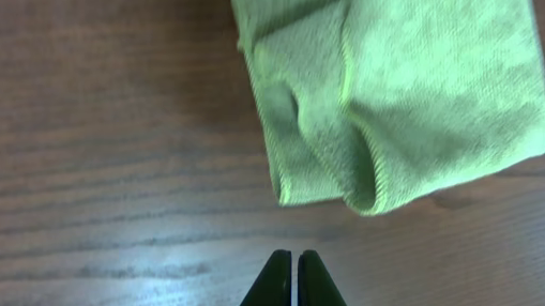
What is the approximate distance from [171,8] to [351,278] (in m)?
0.19

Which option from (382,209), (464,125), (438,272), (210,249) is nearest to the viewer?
(382,209)

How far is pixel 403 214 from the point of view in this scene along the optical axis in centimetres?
21.6

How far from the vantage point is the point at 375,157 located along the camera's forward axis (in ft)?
0.52

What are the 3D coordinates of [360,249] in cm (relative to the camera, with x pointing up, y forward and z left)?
(-6.0, 21.5, -5.5)

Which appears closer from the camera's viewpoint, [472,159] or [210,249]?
[472,159]

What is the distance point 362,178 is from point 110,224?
13.4cm

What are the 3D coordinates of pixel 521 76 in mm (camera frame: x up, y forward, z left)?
(42, 180, -136)

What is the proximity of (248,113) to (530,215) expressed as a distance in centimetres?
20.8

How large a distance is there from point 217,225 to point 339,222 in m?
0.07

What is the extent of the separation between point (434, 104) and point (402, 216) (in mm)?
75

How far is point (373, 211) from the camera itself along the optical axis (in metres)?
0.16

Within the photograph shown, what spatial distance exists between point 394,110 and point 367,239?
0.08 meters

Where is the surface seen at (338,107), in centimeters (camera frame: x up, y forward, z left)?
(2.4, 18.2, -3.5)

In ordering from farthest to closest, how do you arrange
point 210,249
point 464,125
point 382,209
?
point 210,249
point 464,125
point 382,209

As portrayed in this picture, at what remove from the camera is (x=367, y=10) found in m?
0.16

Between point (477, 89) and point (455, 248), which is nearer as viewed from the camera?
point (477, 89)

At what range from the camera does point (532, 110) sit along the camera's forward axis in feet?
0.60

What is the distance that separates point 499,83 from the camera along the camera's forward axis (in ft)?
0.59

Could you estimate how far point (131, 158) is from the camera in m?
0.19

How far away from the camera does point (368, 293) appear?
219mm

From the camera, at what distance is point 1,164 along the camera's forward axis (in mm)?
178

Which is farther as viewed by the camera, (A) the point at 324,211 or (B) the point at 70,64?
(A) the point at 324,211
